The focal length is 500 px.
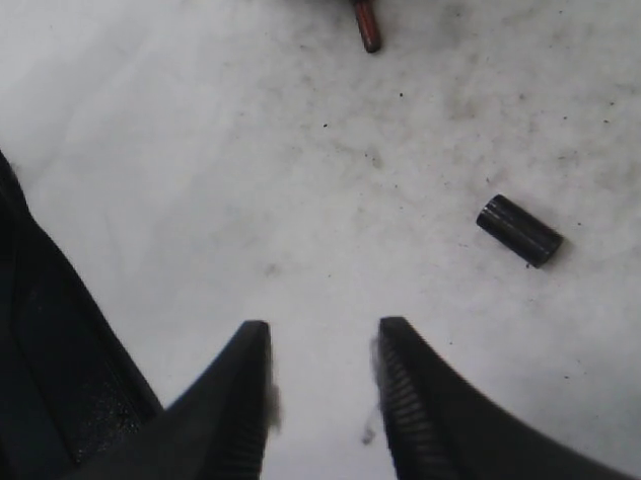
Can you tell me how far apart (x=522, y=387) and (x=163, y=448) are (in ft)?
0.651

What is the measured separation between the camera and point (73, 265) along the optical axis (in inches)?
14.83

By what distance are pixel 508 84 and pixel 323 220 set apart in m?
0.119

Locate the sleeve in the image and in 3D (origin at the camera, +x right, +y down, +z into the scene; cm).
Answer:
(518, 231), at (8.8, -0.4, 22.1)

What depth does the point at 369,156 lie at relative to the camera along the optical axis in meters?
0.272

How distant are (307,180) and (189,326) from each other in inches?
4.79

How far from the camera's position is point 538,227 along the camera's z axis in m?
0.218

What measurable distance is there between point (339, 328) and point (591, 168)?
0.146m

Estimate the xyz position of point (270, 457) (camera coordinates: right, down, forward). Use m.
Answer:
(-0.028, 0.121, 0.286)

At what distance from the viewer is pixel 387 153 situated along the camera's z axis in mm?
267

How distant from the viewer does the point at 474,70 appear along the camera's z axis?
9.79 inches

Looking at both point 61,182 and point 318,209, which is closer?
point 318,209

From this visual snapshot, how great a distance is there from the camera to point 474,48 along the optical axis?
0.249 m

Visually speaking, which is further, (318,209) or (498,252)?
(318,209)

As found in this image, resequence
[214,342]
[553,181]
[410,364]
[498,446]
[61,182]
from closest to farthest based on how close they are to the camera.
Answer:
[498,446] < [410,364] < [553,181] < [214,342] < [61,182]

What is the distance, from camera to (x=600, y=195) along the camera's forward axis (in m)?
0.219

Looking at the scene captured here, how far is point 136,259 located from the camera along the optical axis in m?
0.347

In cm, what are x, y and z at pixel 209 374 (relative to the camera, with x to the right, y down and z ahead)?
(-2.0, 2.4, 9.2)
